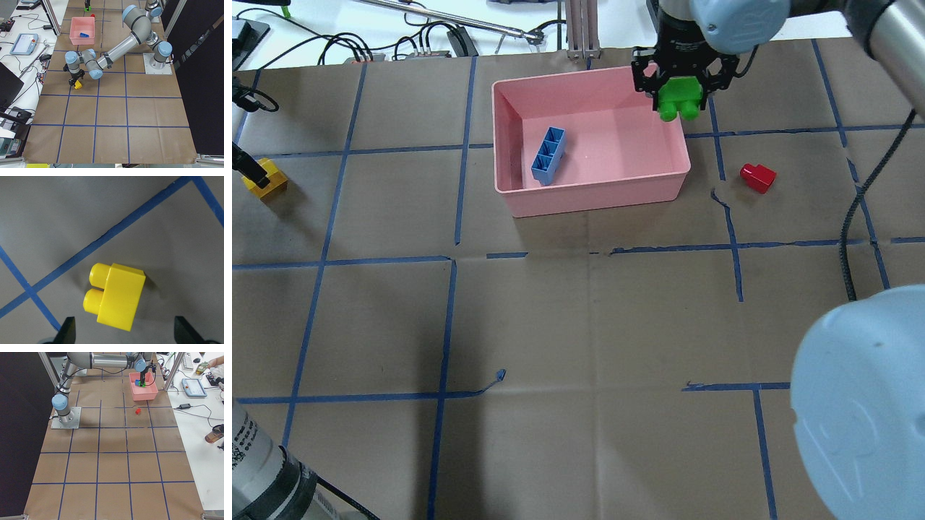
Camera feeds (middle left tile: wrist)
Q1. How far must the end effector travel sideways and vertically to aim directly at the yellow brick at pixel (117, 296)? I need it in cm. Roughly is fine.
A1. It needs 1 centimeter to the left and 2 centimeters up.

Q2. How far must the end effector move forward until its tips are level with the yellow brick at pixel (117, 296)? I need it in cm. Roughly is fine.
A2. Estimated 1 centimeter.

